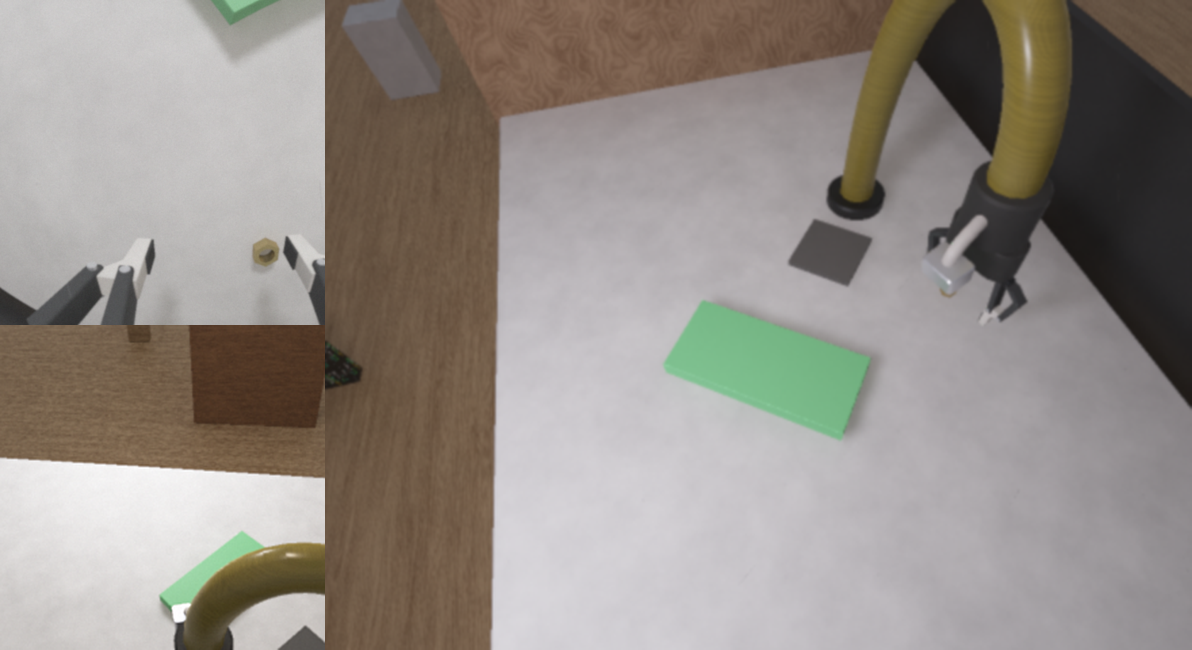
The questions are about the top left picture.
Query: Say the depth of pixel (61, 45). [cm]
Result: I'd say 15.9 cm.
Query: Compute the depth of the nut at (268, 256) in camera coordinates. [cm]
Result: Depth: 16.4 cm.
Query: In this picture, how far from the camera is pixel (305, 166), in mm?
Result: I'd say 148 mm.
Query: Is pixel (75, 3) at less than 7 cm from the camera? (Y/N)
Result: N
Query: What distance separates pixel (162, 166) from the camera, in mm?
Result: Roughly 166 mm.
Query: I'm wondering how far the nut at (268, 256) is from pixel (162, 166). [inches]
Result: ~4.3 in
